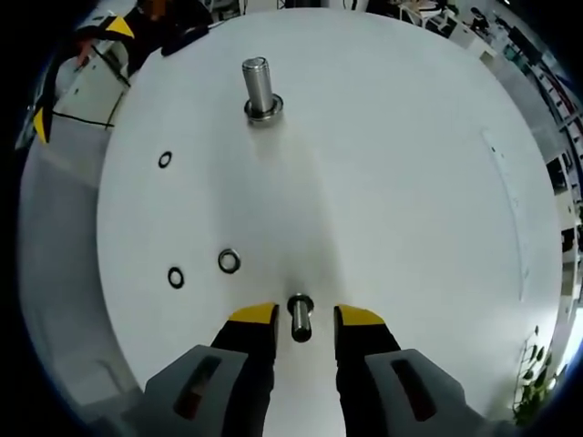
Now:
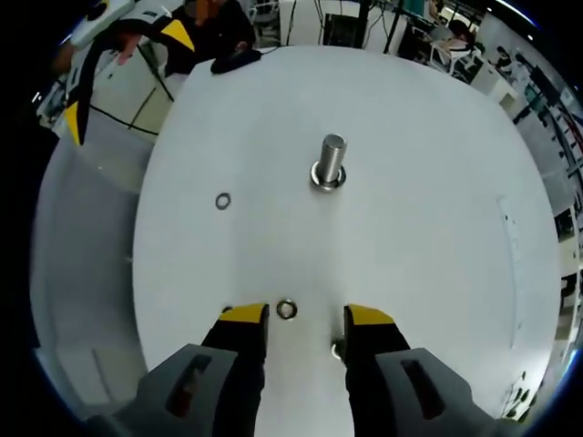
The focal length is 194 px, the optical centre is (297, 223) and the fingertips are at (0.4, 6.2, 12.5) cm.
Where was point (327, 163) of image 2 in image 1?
[255, 89]
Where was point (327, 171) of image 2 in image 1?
[259, 99]
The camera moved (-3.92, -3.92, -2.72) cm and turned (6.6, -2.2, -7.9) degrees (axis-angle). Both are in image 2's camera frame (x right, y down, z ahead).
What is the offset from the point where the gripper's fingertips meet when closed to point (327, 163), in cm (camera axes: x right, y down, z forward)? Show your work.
In image 1: (255, 89)
Lens distortion: too large to triangulate
Depth by eye ≈ 15.6 cm
Right of the camera ≈ 2.5 cm
Down from the camera ≈ -5.0 cm
From the fingertips = (right, down, depth) - fingertips = (2.5, -5.0, 15.6) - (0.4, 6.2, 12.5) = (2.1, -11.2, 3.1) cm
Is that point where the fingertips would close? no
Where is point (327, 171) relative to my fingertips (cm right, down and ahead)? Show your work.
In image 1: (259, 99)
Lens distortion: too large to triangulate
Depth by eye ≈ 16.7 cm
Right of the camera = (x - centre x) × depth / focal length = (327 - 297) × 16.7 / 194 = 2.6 cm
Down from the camera = (y - centre y) × depth / focal length = (171 - 223) × 16.7 / 194 = -4.5 cm
From the fingertips = (right, down, depth) - fingertips = (2.6, -4.5, 16.7) - (0.4, 6.2, 12.5) = (2.2, -10.7, 4.2) cm
Is that point where the fingertips would close? no
